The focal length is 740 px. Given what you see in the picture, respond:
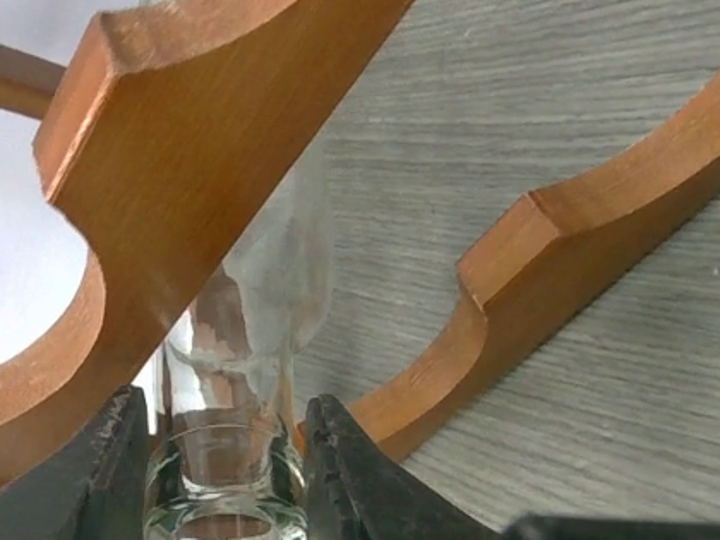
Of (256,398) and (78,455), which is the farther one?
(256,398)

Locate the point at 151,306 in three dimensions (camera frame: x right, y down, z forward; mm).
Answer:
(-41, 7, 142)

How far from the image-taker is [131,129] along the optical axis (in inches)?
4.45

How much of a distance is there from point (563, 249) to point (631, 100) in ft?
0.18

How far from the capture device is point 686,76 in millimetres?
208

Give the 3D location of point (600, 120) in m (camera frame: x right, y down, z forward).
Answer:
(0.065, -0.041, 0.222)

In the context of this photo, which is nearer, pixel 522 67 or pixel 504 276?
pixel 504 276

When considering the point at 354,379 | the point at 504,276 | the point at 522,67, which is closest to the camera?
the point at 504,276

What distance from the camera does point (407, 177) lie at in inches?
10.57

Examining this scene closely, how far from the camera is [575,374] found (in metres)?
0.21

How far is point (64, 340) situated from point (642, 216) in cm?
13.9

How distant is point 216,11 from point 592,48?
146mm

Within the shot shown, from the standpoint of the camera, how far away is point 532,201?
7.54 inches

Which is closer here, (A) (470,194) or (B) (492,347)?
(B) (492,347)

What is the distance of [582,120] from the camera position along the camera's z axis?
0.742 ft

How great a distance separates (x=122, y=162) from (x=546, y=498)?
0.504 ft

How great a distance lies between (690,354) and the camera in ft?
0.64

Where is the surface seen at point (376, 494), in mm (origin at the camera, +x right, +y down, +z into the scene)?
(2, 28, 91)

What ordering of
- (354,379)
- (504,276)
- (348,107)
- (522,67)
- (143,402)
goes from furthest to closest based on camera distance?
(348,107), (354,379), (522,67), (504,276), (143,402)

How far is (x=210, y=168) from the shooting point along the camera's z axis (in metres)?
0.12

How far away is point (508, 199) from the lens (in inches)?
9.41

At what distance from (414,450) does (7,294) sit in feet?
0.78

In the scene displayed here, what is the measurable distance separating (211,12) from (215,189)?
0.098ft
